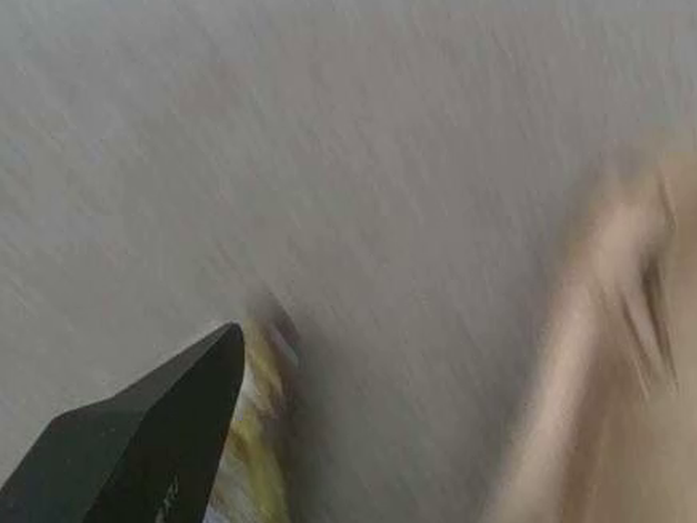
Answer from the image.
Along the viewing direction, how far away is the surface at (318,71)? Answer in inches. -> I'd estimate 14.0 in.
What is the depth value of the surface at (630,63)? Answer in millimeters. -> Approximately 322 mm.
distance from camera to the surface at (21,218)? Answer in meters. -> About 0.354 m.
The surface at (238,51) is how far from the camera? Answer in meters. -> Close to 0.368 m.
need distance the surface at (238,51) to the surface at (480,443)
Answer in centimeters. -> Roughly 18.1 cm in a straight line.
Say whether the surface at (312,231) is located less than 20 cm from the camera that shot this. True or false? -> false
